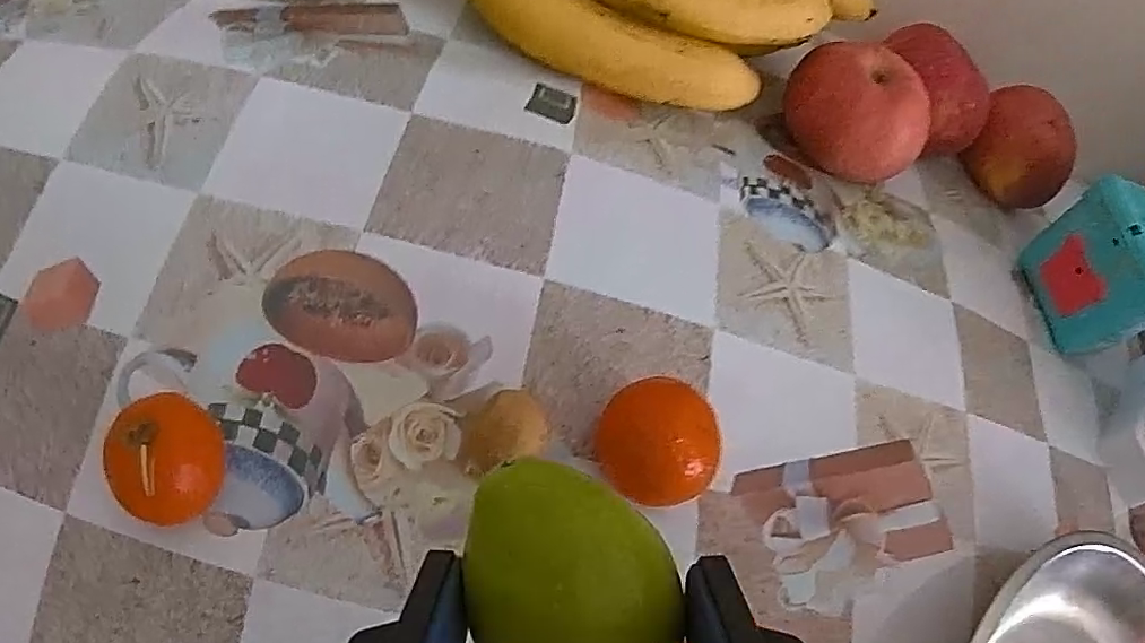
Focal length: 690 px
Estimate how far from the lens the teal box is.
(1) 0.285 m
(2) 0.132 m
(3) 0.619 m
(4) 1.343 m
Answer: 1
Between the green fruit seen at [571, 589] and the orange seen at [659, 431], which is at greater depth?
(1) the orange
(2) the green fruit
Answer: 1
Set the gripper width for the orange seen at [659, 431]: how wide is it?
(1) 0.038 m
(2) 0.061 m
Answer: 1
